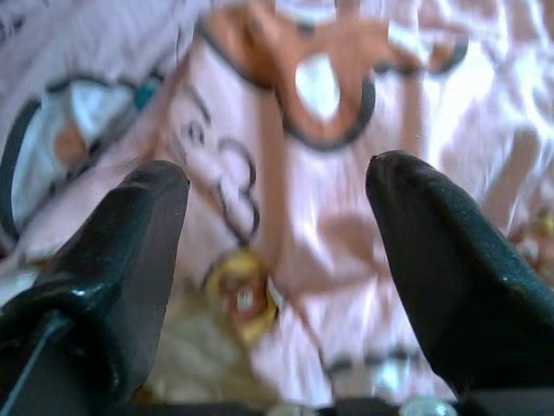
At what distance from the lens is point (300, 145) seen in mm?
234

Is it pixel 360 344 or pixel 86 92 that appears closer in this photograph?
pixel 360 344

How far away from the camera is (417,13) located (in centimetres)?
33.3

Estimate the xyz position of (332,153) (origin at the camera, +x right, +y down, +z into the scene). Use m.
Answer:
(0.039, -0.035, 0.237)

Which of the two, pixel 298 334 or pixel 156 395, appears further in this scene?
pixel 156 395

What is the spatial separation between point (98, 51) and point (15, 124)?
0.087m

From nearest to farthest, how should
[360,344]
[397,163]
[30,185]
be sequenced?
[397,163], [360,344], [30,185]

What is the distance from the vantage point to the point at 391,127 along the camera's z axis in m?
0.237

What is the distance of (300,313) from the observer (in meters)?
0.236

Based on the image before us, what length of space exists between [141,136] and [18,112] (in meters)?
0.102

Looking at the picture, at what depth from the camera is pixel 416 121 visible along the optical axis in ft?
0.772

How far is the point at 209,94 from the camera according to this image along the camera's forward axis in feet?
0.774

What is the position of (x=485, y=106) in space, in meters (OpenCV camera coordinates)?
(0.143, -0.067, 0.235)

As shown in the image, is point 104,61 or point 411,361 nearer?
point 411,361

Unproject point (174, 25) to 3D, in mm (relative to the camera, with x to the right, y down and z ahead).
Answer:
(-92, -163, 314)

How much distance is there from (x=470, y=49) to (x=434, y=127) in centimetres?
7.9

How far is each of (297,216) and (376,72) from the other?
0.117 metres

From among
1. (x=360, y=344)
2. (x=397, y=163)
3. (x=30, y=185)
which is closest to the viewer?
(x=397, y=163)

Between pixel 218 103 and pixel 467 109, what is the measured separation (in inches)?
6.72

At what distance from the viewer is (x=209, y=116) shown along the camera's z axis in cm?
23.3

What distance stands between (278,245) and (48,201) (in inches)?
7.99

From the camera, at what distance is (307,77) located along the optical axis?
23.7cm

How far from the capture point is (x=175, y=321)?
0.273m
